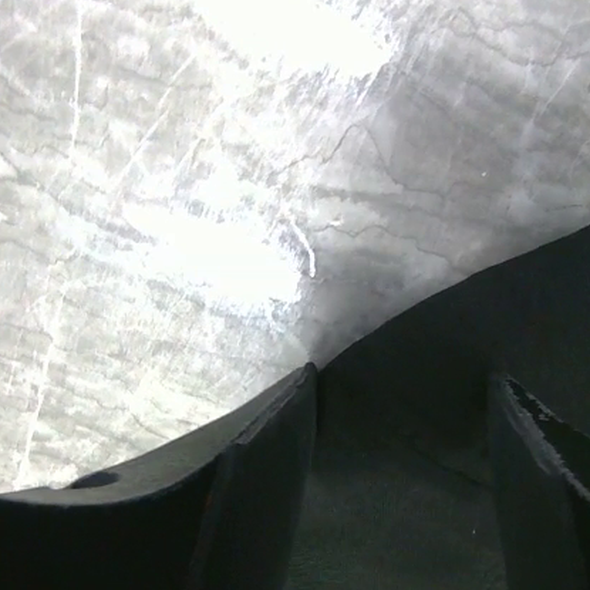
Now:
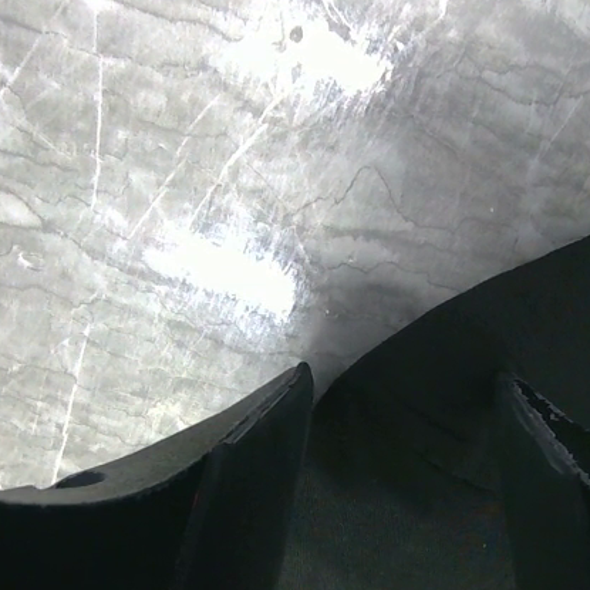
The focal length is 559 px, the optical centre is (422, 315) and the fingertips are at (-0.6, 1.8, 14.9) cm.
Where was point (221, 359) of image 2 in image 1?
[202, 322]
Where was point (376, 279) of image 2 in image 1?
[363, 243]
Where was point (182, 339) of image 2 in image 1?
[162, 299]
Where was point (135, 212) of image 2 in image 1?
[115, 165]
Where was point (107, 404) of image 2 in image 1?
[84, 365]
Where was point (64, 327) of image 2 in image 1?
[40, 284]
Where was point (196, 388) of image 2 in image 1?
[176, 352]
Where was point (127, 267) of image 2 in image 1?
[106, 224]
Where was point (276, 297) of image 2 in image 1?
[260, 260]
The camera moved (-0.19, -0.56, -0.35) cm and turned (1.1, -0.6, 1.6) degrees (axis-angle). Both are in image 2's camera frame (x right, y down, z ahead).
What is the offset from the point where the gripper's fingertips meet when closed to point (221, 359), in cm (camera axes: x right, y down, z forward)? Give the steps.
Same point in image 1: (202, 322)
Lens distortion: small
With the camera's turn undone = (202, 322) rotated by (-1.1, 0.6, -1.6) degrees = (209, 339)
Parallax in y = 339 − 359 = -20 px
Pixels from centre = 339 − 315 = 24 px
Depth = (focal length × move down − pixels from centre × move ahead) / parallax = (559 × (-0.56) − 24 × (-0.35)) / (-20) = (-313.04 − (-8.4)) / (-20) = -304.64 / (-20) = 15.2 cm
Right of the camera = (x − centre x) × depth / focal length = (221 − 422) × 15.2 / 559 = -5.5 cm
Down from the camera = (y − centre y) × depth / focal length = (359 − 315) × 15.2 / 559 = 1.2 cm
From the fingertips = (right, down, depth) − fingertips = (-5.5, 1.2, 15.2) − (-0.6, 1.8, 14.9) = (-4.9, -0.6, 0.3) cm
Between the fingers? maybe
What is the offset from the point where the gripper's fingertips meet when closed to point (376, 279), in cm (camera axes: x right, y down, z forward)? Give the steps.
Same point in image 1: (363, 243)
Lens distortion: small
With the camera's turn undone = (363, 243) rotated by (-1.1, 0.6, -1.6) degrees = (367, 256)
Parallax in y = 256 − 279 = -23 px
Pixels from centre = 256 − 315 = -59 px
Depth = (focal length × move down − pixels from centre × move ahead) / parallax = (559 × (-0.56) − (-59) × (-0.35)) / (-23) = (-313.04 − 20.65) / (-23) = -333.69 / (-23) = 14.5 cm
Right of the camera = (x − centre x) × depth / focal length = (376 − 422) × 14.5 / 559 = -1.2 cm
Down from the camera = (y − centre y) × depth / focal length = (279 − 315) × 14.5 / 559 = -0.9 cm
From the fingertips = (right, down, depth) − fingertips = (-1.2, -0.9, 14.5) − (-0.6, 1.8, 14.9) = (-0.6, -2.7, -0.4) cm
Between the fingers? no
